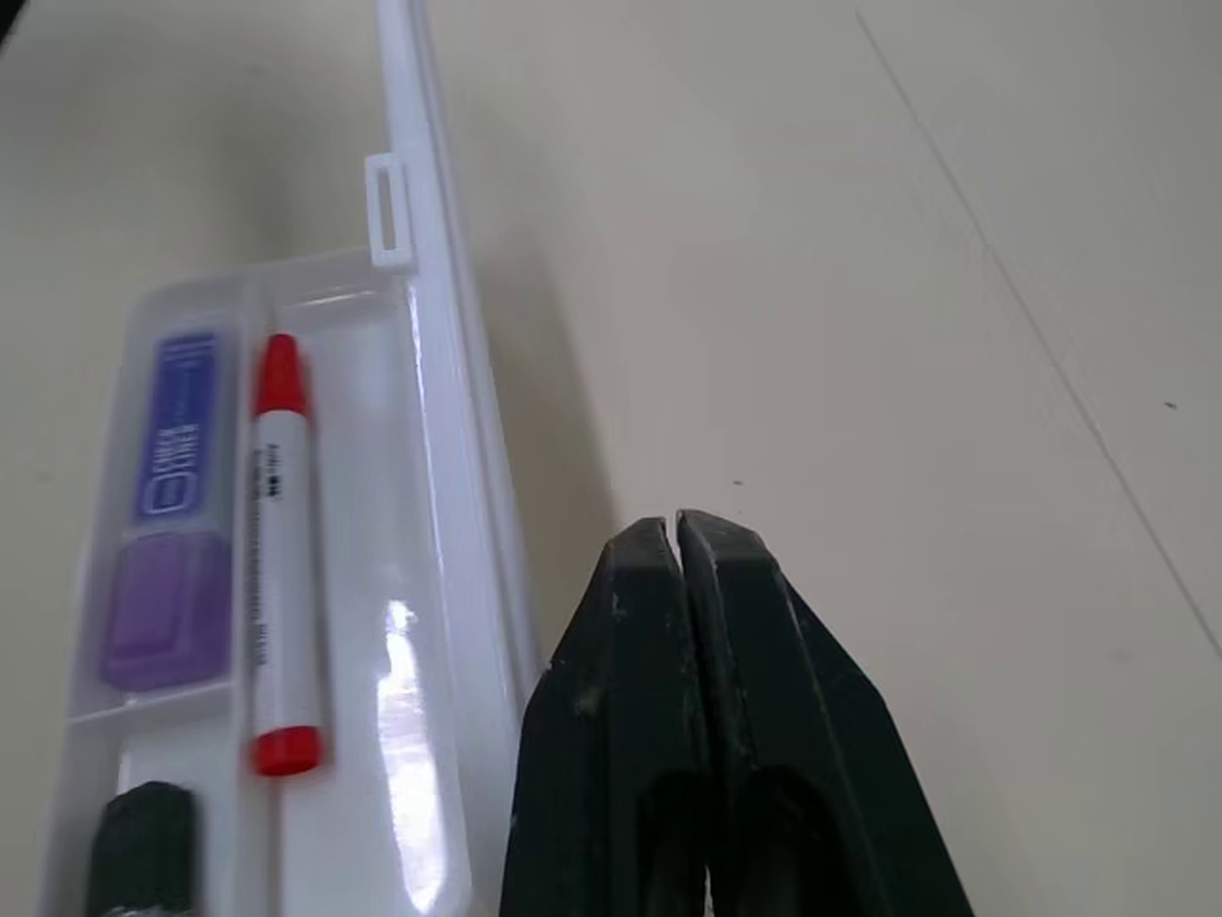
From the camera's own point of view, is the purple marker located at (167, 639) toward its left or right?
Left
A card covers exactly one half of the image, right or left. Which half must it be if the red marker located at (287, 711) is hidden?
Left
